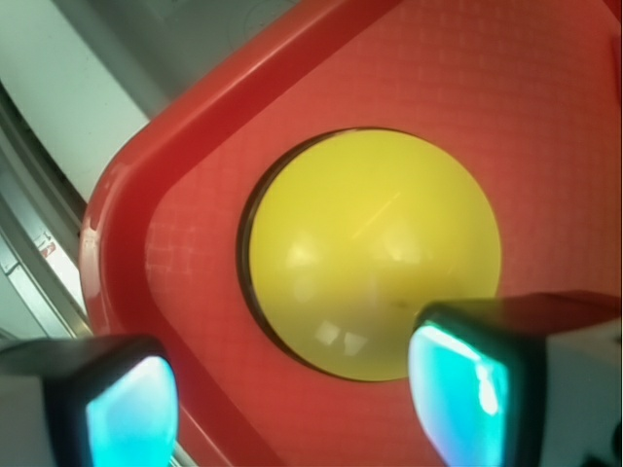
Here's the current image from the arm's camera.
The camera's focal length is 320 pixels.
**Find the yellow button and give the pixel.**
(376, 249)

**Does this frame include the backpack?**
No

